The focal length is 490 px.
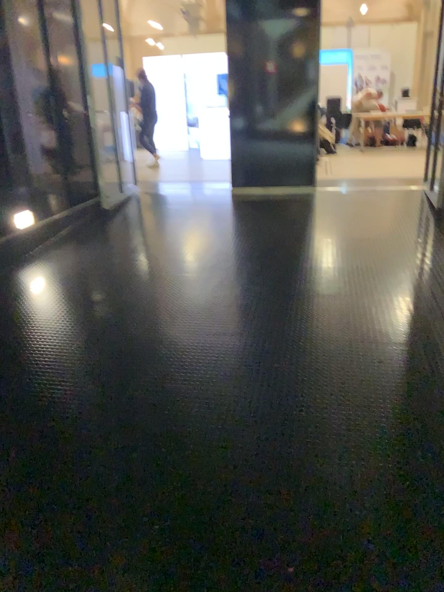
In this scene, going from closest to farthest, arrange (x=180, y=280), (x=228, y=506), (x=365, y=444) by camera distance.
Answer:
(x=228, y=506) → (x=365, y=444) → (x=180, y=280)

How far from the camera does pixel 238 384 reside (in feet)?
8.25

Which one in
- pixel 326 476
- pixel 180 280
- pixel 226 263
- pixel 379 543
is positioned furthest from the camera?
pixel 226 263

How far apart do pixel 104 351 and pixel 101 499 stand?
1138mm

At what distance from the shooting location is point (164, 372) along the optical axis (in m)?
2.65

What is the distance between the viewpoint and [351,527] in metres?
1.71

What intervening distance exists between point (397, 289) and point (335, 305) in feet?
1.67

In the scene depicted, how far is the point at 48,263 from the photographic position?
4.38 m

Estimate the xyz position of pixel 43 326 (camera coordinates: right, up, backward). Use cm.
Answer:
(-117, -21, -322)

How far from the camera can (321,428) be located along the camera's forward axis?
2.18 meters

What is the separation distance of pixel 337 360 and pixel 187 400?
0.85m

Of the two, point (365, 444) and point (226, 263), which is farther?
point (226, 263)

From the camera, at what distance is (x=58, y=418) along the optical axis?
7.66 ft

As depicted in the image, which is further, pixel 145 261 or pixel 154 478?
pixel 145 261

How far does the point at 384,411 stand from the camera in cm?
226

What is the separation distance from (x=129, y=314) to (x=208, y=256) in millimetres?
1144

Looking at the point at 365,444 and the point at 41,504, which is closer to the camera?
the point at 41,504

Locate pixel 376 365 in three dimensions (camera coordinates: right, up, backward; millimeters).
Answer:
(812, -375, -2596)

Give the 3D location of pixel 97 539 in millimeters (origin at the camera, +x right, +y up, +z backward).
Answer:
(-438, -851, -1715)

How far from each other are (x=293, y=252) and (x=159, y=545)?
9.63 ft

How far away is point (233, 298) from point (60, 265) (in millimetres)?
1734

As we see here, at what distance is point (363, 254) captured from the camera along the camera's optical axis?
4.09m

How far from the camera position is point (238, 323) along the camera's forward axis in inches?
122
